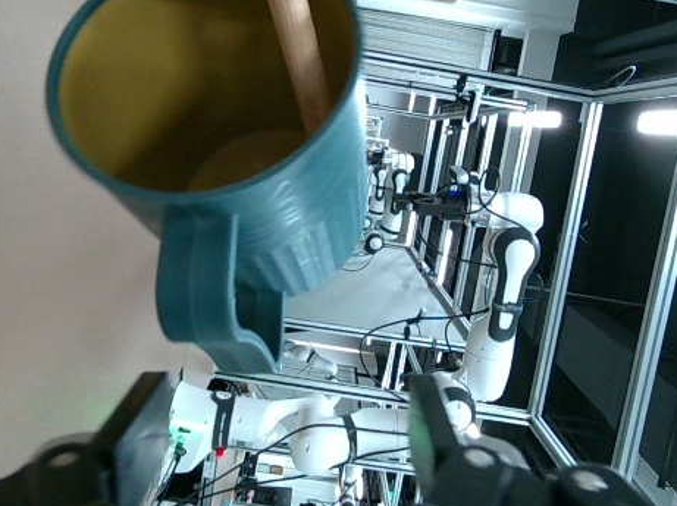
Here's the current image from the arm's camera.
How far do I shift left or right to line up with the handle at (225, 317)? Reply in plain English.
Taken left-right from the claw, the handle at (225, 317) is located 12 mm to the left.
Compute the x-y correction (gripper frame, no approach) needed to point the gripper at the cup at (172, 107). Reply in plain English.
In gripper coordinates, pointing the fingers straight at the cup at (172, 107) calls for a shift of 37 mm to the left and 83 mm up.
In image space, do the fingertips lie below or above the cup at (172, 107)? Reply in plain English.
In the photo, the fingertips are below the cup at (172, 107).
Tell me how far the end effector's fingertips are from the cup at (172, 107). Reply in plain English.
Measured from the fingertips, the cup at (172, 107) is 93 mm away.
